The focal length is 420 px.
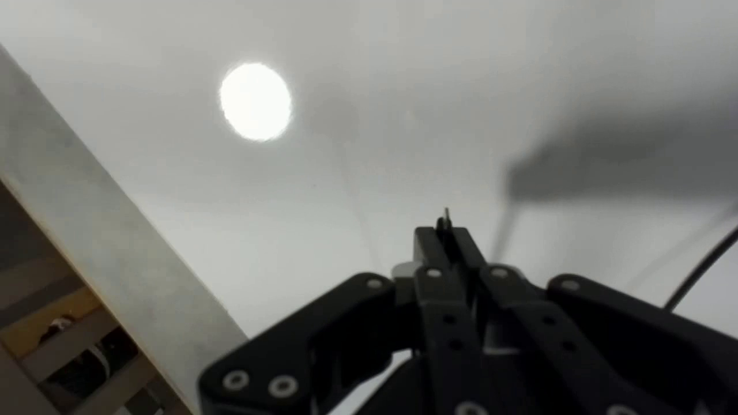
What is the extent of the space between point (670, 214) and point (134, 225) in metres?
0.321

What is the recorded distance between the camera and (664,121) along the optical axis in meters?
0.192

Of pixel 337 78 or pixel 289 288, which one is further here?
pixel 289 288

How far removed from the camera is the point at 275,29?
8.49 inches

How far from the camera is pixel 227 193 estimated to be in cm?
26.3

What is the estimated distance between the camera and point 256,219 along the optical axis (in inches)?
10.46

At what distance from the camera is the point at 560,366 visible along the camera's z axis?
0.269ft

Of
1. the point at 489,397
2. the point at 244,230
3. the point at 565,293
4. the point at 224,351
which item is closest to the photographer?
the point at 489,397

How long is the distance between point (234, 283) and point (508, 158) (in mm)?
197

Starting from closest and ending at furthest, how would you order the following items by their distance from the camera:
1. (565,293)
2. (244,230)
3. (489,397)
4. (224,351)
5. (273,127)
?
(489,397) < (565,293) < (273,127) < (244,230) < (224,351)

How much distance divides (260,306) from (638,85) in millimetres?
255

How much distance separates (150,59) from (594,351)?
0.835 ft

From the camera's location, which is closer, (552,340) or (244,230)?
(552,340)

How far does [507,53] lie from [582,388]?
16.1cm

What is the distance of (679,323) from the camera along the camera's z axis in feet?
0.345

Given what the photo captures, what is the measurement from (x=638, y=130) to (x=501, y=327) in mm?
141

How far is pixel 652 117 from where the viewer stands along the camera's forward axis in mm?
193

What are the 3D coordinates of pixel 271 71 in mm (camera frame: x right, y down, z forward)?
(-53, -73, 225)

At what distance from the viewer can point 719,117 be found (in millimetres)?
187

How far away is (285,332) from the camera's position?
0.323 ft

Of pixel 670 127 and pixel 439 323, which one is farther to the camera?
pixel 670 127

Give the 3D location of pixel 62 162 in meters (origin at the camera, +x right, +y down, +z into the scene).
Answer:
(-0.206, -0.032, 0.284)

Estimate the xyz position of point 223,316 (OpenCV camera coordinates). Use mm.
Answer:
(-106, 77, 307)
